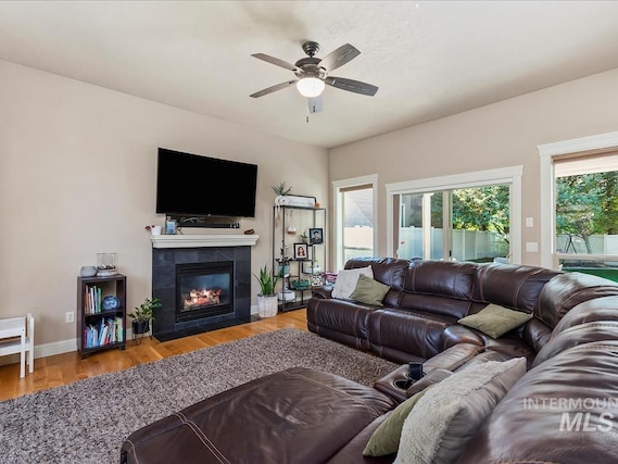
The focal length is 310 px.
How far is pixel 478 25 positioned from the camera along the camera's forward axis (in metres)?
2.39

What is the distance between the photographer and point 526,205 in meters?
3.65

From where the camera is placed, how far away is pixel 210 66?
9.93 feet

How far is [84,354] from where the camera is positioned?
124 inches

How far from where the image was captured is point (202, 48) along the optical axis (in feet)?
8.90

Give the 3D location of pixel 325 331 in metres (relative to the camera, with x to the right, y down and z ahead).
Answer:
(0.19, 1.14, 3.56)

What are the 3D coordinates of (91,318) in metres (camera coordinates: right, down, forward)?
(-2.33, 0.93, 3.34)

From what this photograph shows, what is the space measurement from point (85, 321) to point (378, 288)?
310cm

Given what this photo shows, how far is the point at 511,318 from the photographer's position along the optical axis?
93.9 inches

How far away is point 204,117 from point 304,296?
336cm

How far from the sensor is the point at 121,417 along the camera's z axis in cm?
208

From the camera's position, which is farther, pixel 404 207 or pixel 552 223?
pixel 404 207

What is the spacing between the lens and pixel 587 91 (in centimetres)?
321

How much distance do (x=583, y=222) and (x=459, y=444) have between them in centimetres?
385

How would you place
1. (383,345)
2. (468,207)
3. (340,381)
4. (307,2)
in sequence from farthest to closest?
1. (468,207)
2. (383,345)
3. (307,2)
4. (340,381)

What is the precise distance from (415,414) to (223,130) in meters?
4.48

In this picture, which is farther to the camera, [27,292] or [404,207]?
[404,207]

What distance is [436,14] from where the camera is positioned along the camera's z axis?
2276 millimetres

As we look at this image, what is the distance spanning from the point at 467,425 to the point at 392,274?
3.02 m

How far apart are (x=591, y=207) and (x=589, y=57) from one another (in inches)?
58.8

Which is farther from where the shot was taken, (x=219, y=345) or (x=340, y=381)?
(x=219, y=345)

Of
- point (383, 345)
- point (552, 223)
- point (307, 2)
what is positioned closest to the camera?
point (307, 2)

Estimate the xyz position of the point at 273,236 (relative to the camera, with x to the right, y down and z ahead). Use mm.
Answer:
(-590, 72, 5126)
